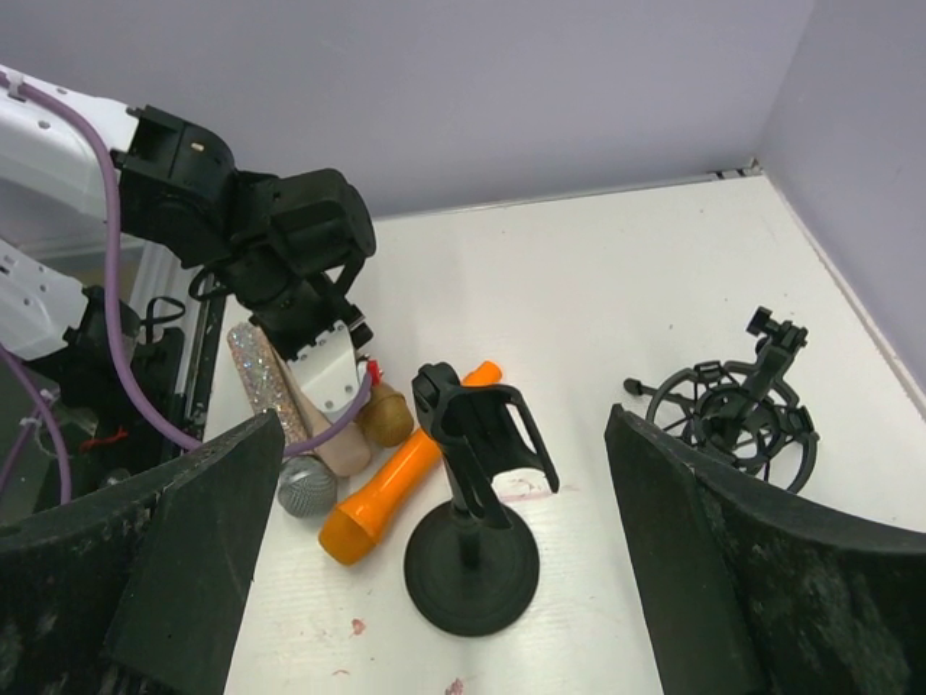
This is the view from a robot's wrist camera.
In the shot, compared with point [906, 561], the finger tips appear higher.
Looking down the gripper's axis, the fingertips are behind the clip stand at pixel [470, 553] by 0.086 m.
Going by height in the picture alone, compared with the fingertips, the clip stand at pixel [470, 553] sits lower.
